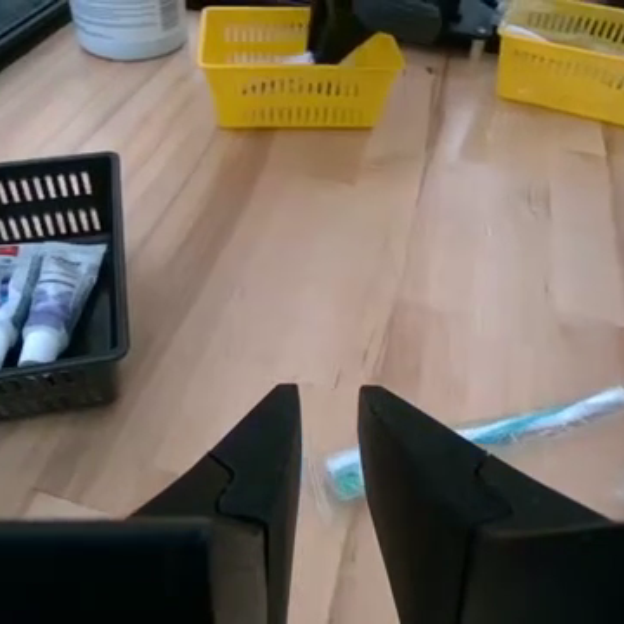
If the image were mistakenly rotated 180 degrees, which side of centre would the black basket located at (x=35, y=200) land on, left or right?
right
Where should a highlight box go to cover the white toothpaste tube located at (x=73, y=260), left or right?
left
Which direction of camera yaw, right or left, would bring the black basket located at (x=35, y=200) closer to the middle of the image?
left
